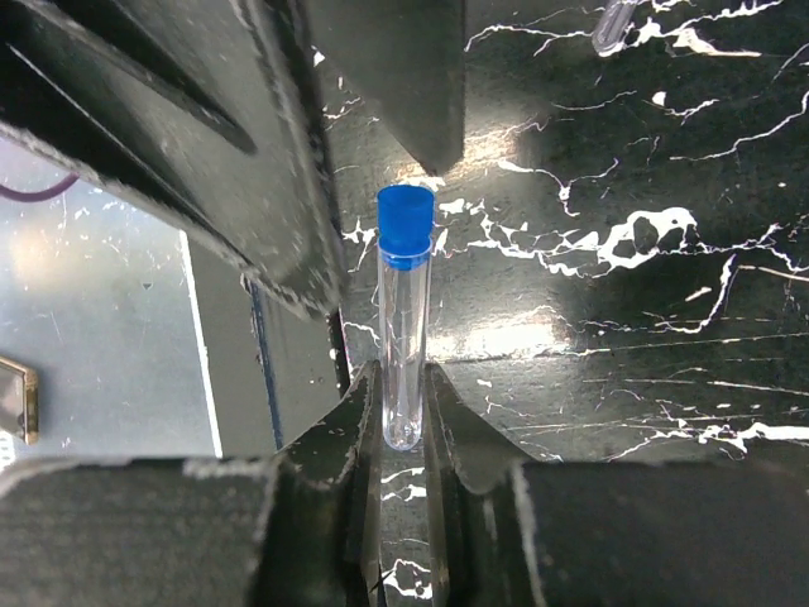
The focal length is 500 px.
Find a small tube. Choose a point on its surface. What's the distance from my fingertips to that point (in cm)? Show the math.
Where the fingertips would meet: at (403, 373), depth ≈ 14.9 cm
Small tube: at (406, 205), depth ≈ 10.4 cm
Ahead = object depth − fingertip depth = 10.4 − 14.9 = -4.5 cm
Right of the fingertips ≈ 0.1 cm
Down from the fingertips ≈ -4.1 cm
Distance = √(ahead² + right² + down²) = √((-4.5)² + 0.1² + (-4.1)²) = 6.1 cm
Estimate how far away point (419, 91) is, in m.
0.149
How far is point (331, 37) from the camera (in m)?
0.149
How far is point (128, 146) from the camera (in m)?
0.084
